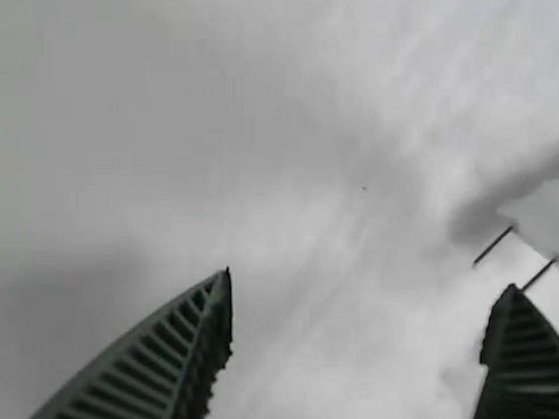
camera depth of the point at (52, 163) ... 14.6 centimeters.
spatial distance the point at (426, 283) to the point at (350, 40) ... 6.8 centimeters.
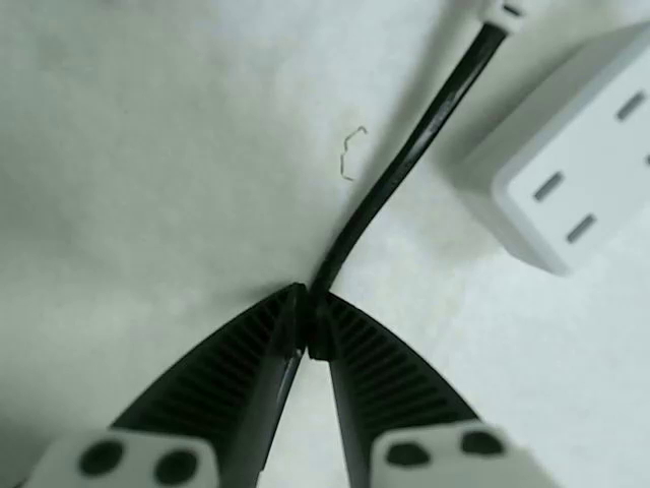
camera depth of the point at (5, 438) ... 13.4 centimeters.
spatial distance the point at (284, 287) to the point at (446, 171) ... 5.1 centimeters.
